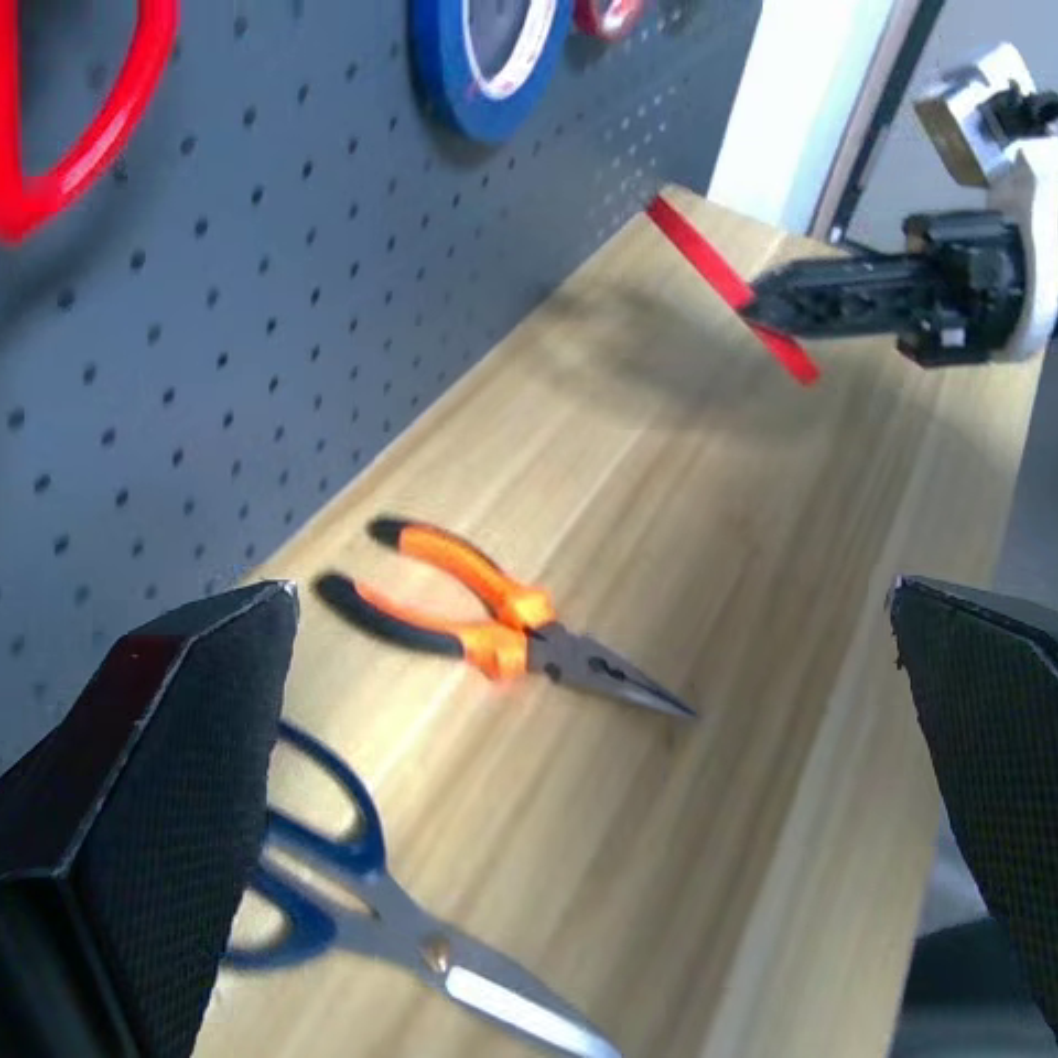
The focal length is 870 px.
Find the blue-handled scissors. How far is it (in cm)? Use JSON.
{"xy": [400, 935], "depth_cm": 27.5}
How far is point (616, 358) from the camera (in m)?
0.490
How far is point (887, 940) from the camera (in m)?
0.296
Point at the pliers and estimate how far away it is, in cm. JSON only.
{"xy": [523, 640], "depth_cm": 34.6}
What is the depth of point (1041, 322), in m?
0.362
